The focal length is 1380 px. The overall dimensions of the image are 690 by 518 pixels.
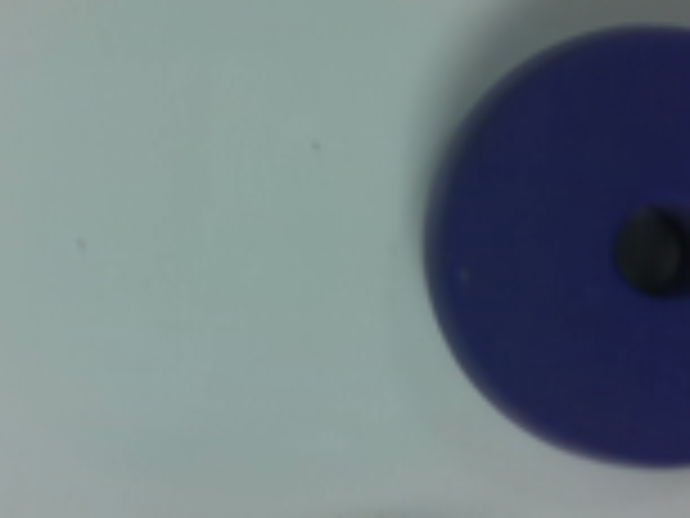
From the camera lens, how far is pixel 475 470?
0.262 m

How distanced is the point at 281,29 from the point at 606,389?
0.087 metres

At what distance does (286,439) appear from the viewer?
0.259 m

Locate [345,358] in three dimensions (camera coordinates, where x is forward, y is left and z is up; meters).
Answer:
(0.259, 0.000, -0.018)

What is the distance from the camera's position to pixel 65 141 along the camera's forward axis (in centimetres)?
25.4

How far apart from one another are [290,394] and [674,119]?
0.084 metres

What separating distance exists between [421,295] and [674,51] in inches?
2.45

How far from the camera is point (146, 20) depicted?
0.834 ft

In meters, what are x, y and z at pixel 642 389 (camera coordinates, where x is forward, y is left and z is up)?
(0.247, -0.051, -0.023)

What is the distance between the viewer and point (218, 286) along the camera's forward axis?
0.257 meters

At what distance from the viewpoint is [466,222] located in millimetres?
244

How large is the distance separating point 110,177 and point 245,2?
0.041 m

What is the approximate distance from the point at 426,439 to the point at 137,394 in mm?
54

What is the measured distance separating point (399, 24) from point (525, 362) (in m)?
0.066

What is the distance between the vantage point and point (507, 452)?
0.262 meters

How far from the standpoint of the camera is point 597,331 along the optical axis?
9.66 inches

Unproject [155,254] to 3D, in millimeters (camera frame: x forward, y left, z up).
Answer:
(256, 35, 1)

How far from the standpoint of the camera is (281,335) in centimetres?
25.8
